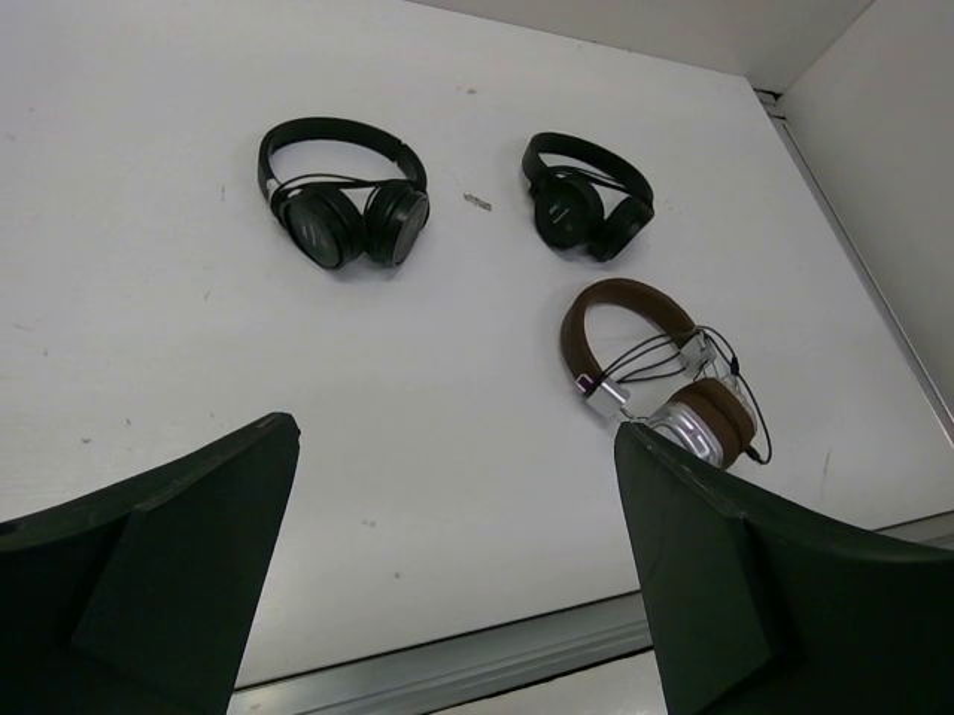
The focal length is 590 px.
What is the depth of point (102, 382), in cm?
39.0
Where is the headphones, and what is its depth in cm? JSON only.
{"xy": [319, 216], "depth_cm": 43.8}
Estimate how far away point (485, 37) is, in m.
0.72
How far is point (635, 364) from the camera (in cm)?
57.0
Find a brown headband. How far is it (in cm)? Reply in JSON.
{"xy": [628, 294], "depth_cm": 58.2}
